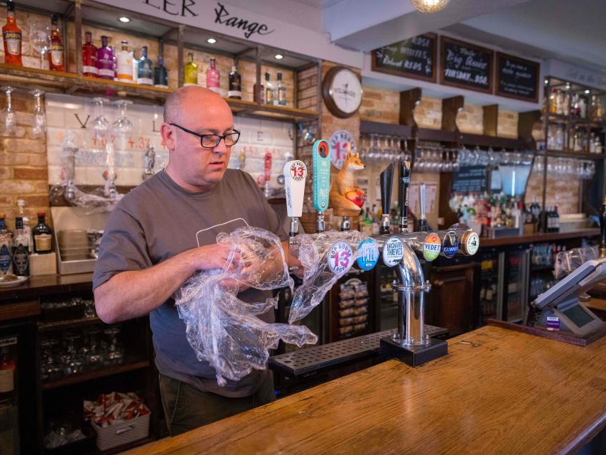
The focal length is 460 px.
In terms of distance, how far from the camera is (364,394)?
1.17 meters

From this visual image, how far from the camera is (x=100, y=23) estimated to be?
3.07m

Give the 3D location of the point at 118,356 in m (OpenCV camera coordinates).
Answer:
(-1.14, 0.80, 2.82)

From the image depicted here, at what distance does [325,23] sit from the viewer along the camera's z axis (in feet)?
13.0

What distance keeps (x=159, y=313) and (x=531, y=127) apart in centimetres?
594

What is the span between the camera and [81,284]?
2.47m

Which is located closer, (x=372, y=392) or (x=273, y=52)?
(x=372, y=392)

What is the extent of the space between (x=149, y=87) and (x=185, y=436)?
250cm

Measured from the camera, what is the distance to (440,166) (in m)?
4.91

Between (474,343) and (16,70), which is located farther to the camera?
(16,70)

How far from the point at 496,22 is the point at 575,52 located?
182 cm

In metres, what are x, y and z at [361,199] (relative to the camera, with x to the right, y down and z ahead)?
(0.17, -0.08, 1.31)

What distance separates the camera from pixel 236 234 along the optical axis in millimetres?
1165

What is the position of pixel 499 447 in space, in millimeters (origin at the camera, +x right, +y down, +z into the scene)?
(407, 455, 948)

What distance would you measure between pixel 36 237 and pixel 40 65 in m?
1.10

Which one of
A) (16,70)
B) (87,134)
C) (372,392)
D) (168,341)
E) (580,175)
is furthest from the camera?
(580,175)

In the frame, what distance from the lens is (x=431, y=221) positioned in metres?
5.39

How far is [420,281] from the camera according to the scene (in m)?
1.36

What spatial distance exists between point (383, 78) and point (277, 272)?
146 inches

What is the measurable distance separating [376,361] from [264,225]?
2.23 ft

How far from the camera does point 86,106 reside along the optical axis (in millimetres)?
3057

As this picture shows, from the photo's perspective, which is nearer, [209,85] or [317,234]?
[317,234]

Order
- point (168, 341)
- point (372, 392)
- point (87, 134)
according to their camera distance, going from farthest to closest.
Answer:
point (87, 134), point (168, 341), point (372, 392)
